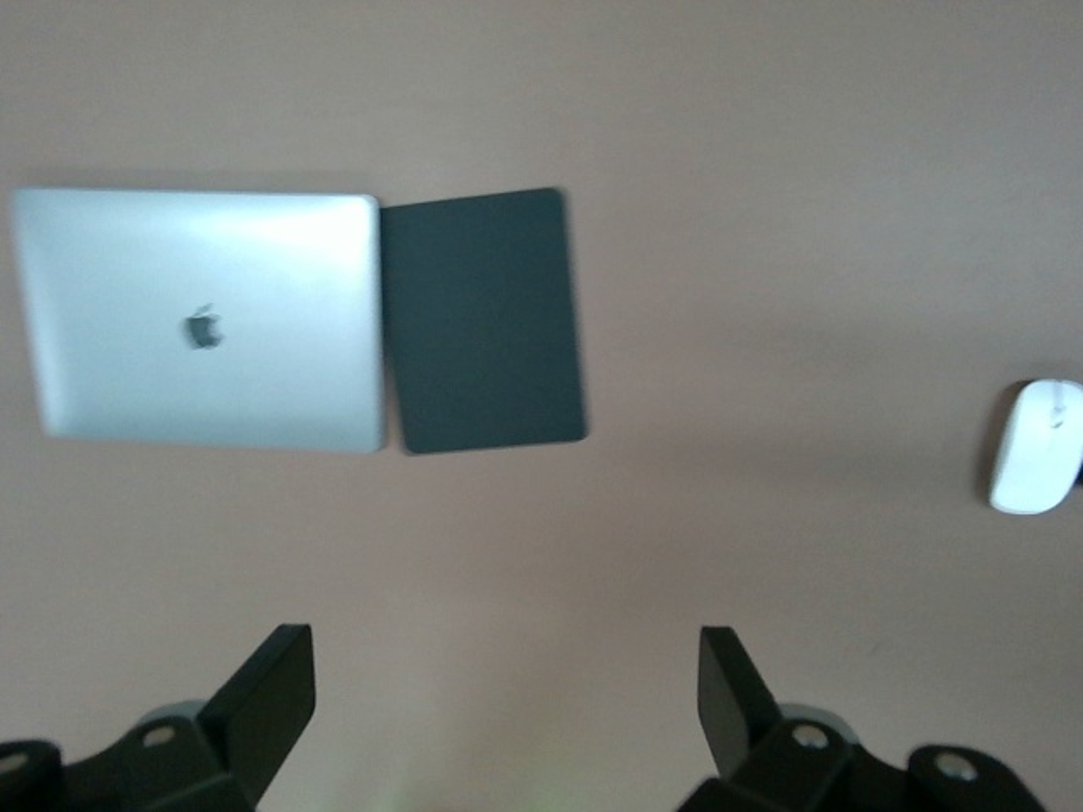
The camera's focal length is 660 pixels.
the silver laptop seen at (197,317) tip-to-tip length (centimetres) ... 31
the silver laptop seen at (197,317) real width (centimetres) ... 21
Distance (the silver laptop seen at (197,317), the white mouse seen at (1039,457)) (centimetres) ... 70
